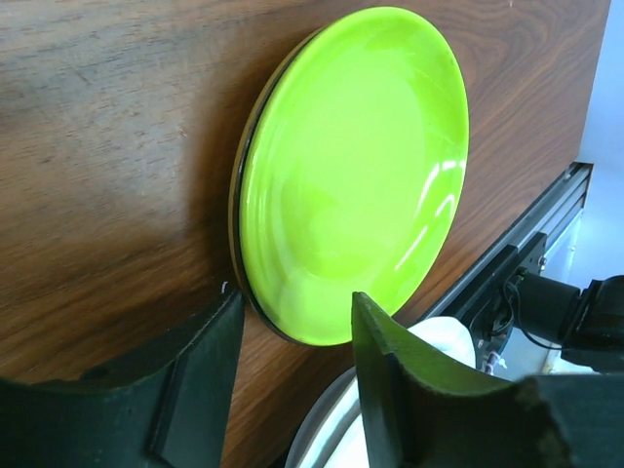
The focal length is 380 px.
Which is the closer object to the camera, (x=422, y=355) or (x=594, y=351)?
(x=422, y=355)

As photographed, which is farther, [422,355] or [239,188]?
[239,188]

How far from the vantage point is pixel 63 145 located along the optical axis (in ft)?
0.342

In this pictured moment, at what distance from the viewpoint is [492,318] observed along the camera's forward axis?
0.392 meters

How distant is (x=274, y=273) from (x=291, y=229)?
0.021 metres

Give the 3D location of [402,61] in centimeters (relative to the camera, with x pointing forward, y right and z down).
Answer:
(17.0, 3.8, -7.9)

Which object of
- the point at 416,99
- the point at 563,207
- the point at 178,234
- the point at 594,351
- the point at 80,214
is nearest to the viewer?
the point at 80,214

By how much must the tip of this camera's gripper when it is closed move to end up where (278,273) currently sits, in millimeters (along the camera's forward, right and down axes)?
(9, -8, -9)

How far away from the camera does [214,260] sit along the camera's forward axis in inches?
5.90

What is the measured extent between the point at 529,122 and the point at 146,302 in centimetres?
36.2

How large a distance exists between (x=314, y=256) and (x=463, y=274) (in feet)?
0.710

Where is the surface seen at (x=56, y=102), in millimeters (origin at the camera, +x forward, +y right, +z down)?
(100, -70, -36)

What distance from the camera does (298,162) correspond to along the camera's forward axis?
15.7 cm

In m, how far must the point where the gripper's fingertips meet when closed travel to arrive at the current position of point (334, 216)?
0.051

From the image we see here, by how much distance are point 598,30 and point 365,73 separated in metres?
0.425

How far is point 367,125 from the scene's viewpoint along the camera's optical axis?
17.8cm

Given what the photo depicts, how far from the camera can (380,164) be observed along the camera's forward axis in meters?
0.194

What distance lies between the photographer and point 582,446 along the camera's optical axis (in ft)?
0.098

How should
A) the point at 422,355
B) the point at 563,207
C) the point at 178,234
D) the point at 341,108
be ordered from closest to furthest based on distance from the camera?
the point at 422,355
the point at 178,234
the point at 341,108
the point at 563,207

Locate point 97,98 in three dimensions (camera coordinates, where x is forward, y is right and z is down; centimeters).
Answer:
(10.7, -6.3, -3.9)

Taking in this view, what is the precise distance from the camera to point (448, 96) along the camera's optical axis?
0.196 meters

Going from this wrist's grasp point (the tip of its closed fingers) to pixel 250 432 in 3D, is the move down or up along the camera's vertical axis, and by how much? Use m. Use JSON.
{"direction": "down", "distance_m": 0.076}

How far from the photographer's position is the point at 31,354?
11.3 cm

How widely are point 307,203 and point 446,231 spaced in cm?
10.8

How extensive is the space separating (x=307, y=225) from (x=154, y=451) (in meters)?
0.116

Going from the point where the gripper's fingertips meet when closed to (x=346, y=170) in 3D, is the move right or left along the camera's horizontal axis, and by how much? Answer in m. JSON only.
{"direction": "right", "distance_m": 0.021}

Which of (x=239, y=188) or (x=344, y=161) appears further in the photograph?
(x=344, y=161)
